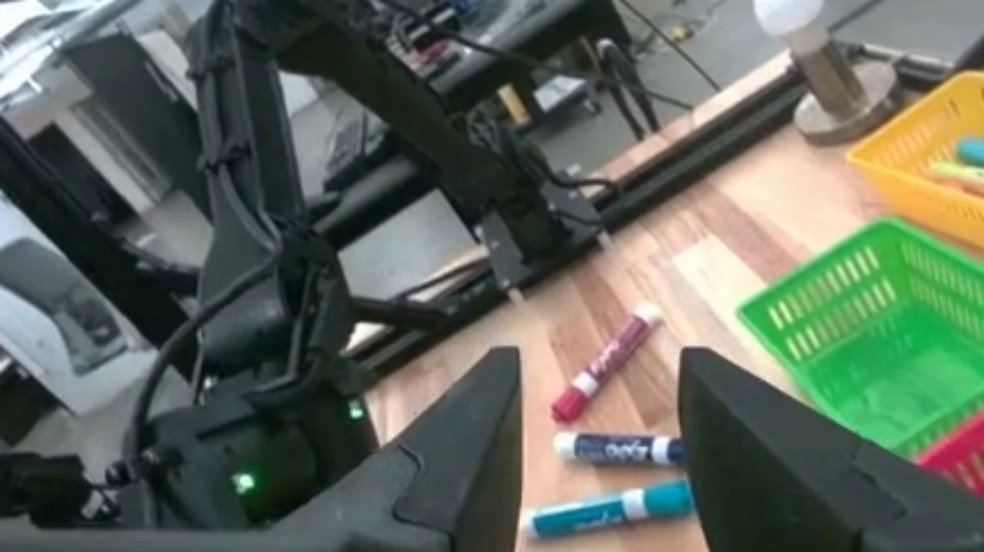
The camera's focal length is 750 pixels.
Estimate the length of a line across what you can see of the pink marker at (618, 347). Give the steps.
True size ≈ 11.9 cm
Edges: (557, 420), (653, 307)
Size in pixels = √((653 − 557)² + (420 − 307)²) = 148 px
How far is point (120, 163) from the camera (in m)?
4.014
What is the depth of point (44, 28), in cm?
386.3
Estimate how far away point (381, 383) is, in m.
0.763
